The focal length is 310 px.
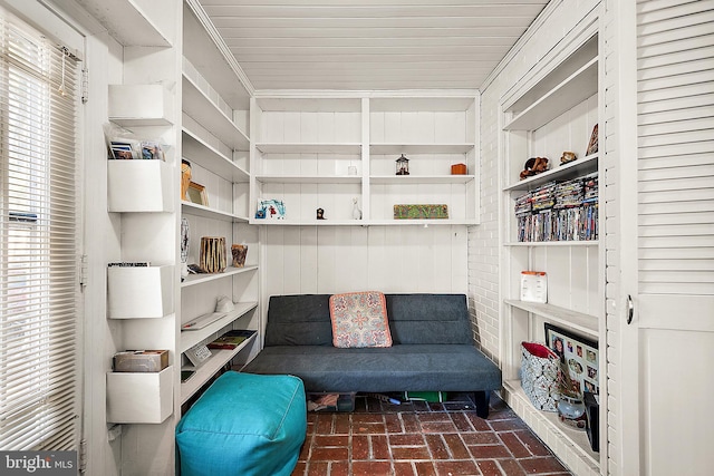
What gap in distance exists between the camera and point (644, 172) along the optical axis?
1.28 meters

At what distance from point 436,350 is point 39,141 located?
2.54m

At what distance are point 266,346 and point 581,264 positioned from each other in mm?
2358

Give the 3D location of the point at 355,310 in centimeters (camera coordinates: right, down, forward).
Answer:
(-1, 61, 265)

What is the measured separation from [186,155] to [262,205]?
767 mm

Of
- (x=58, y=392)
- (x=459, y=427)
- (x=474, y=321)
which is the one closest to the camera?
(x=58, y=392)

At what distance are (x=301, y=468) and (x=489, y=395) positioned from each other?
4.35 feet

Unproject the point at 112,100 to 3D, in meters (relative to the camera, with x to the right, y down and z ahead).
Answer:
(-1.09, -0.61, 1.40)

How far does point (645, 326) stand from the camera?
1.27 meters

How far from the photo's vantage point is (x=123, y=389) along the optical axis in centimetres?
136

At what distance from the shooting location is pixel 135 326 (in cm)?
145

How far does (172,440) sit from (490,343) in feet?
7.20

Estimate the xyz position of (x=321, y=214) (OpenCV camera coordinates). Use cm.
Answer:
(-31, -21, 280)

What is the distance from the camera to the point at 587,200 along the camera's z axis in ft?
5.37

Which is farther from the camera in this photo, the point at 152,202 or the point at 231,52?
the point at 231,52

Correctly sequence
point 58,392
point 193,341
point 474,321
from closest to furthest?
point 58,392 < point 193,341 < point 474,321

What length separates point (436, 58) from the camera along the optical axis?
87.3 inches

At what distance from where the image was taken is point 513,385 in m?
2.25

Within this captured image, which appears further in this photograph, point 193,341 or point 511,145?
point 511,145

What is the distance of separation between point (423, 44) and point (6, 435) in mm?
2688

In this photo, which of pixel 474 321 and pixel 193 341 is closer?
pixel 193 341

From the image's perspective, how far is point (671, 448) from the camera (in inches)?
49.2

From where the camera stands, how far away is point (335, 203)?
2.94 m
